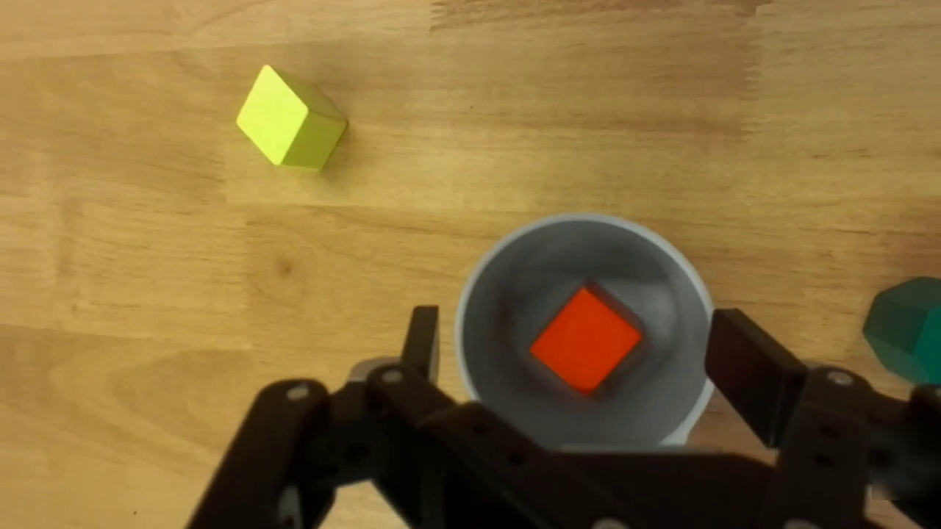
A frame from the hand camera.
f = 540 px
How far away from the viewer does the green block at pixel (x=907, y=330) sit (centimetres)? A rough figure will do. 18 cm
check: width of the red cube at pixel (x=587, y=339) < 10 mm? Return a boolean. false
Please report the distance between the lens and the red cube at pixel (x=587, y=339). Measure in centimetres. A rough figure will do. 20 cm
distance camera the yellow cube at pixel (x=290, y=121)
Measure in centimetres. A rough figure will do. 22 cm
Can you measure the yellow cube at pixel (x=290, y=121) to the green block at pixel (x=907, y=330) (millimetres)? 239 mm
